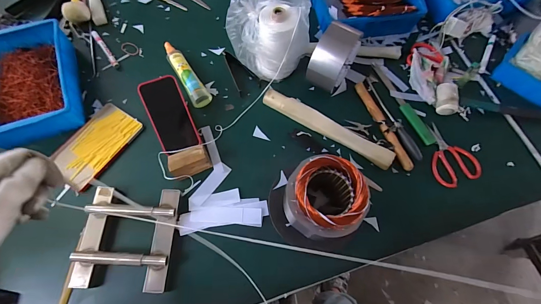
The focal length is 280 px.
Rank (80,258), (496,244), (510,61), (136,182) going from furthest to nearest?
(496,244) → (510,61) → (136,182) → (80,258)

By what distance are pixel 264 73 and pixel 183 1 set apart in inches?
14.38

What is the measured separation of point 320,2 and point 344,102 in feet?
0.941

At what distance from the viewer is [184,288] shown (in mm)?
551

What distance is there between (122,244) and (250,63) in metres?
0.491

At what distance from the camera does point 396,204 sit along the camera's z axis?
2.085ft

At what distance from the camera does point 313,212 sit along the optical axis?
470 mm

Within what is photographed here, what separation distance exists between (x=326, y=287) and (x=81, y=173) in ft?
3.154

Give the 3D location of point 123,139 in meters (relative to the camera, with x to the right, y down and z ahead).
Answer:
(-0.344, -0.030, 0.662)

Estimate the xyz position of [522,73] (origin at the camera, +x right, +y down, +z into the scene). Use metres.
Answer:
(0.606, -0.188, 0.681)

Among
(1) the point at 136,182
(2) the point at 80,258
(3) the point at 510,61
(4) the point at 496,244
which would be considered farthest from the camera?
(4) the point at 496,244

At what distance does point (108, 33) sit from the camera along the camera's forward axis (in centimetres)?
78.2

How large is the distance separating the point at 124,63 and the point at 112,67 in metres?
0.031

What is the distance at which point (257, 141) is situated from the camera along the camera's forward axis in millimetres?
673

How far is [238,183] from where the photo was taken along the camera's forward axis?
2.084 ft

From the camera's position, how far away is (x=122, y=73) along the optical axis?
743mm

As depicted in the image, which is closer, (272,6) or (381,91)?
(272,6)

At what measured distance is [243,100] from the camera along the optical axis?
0.708 m

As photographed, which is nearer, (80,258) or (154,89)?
(80,258)

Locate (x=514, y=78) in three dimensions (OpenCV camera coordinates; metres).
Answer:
(0.601, -0.182, 0.697)

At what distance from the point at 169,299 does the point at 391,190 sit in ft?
1.683

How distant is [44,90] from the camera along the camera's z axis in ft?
2.147

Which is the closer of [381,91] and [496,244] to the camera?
[381,91]
